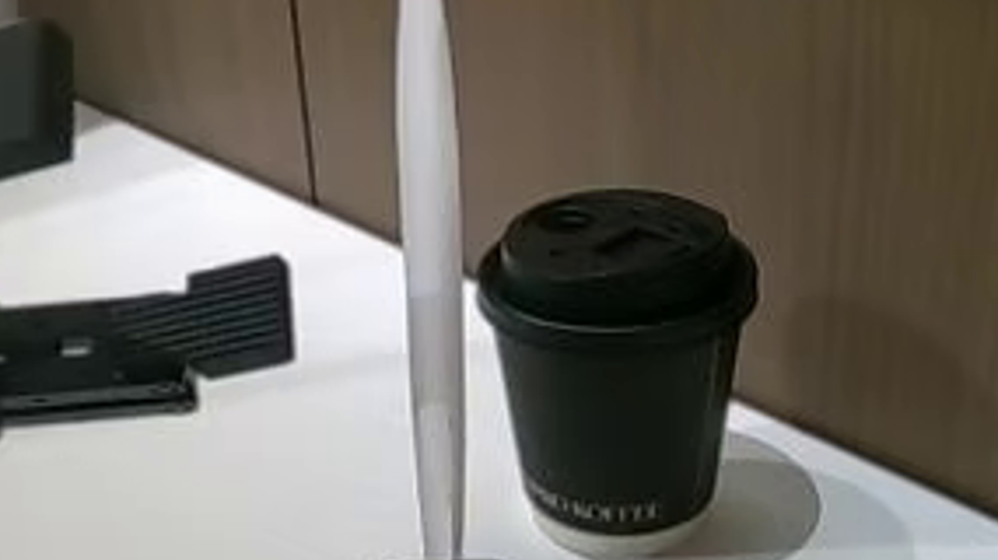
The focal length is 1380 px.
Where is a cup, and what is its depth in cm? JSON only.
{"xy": [614, 295], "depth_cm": 41.6}
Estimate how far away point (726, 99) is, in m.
0.498
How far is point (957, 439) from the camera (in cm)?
46.8
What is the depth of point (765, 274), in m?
0.513
